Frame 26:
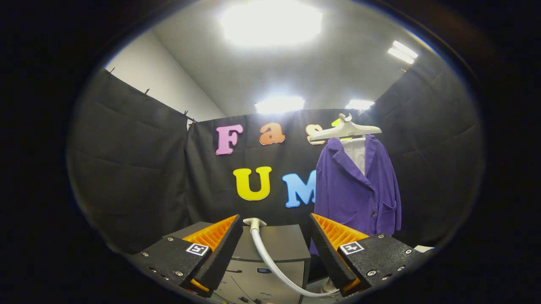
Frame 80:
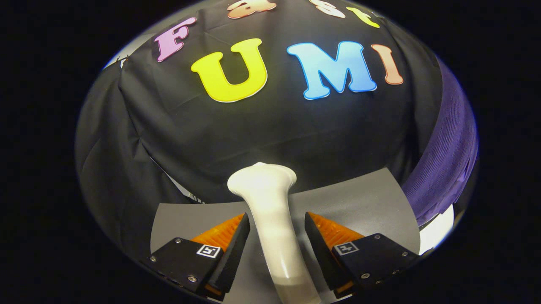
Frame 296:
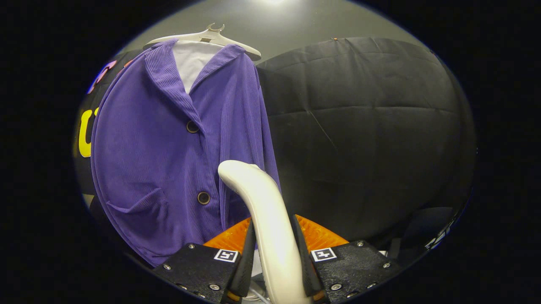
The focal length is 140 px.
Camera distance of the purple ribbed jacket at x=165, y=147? 14.6 centimetres
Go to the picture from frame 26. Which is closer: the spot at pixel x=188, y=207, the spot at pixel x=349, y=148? the spot at pixel x=349, y=148
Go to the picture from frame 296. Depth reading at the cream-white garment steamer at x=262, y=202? 12.0 centimetres
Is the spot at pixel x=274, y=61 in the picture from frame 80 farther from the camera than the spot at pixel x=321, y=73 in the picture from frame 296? no
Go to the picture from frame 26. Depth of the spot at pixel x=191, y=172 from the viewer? 101.8 centimetres
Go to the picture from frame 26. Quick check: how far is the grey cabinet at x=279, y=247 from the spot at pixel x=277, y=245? 1.2 centimetres
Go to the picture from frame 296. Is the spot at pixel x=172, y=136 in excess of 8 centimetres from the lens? yes
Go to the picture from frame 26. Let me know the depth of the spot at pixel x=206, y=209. 93.9 centimetres
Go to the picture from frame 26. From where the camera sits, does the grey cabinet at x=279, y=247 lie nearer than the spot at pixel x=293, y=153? yes
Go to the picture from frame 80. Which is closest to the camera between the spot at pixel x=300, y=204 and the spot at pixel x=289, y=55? the spot at pixel x=300, y=204
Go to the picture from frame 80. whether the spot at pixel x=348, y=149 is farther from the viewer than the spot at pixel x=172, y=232 yes
